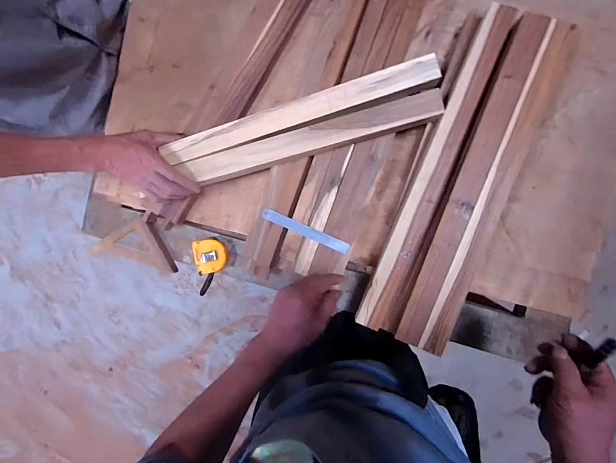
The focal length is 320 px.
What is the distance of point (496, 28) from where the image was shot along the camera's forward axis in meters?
0.49

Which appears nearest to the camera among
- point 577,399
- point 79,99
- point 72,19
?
point 577,399

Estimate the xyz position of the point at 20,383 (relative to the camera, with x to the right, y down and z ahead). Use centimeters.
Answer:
(-135.9, 71.7, 151.0)

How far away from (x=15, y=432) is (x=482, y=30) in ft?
7.78

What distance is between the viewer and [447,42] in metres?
0.57

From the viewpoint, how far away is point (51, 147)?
1.579ft

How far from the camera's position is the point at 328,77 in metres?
0.57

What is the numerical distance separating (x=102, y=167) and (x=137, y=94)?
0.22 metres

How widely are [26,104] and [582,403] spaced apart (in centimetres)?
89.7

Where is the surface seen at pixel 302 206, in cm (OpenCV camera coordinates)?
(-1.1, -4.6, 58.9)

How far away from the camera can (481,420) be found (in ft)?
4.11

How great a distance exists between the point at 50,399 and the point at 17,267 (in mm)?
644

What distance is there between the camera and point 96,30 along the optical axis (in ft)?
1.87

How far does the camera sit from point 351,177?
57.0 cm

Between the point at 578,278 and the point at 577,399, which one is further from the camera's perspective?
the point at 578,278

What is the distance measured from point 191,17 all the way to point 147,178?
1.112 feet

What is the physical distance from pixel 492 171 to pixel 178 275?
1.29 m

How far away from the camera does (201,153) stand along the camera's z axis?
0.57m

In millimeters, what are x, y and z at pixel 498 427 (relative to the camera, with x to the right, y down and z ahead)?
(723, 740, 1209)

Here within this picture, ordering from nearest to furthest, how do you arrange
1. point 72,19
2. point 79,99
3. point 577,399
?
1. point 577,399
2. point 72,19
3. point 79,99

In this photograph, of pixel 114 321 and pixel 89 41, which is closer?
pixel 89 41

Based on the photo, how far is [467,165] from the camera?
20.07 inches

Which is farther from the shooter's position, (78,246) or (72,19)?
(78,246)
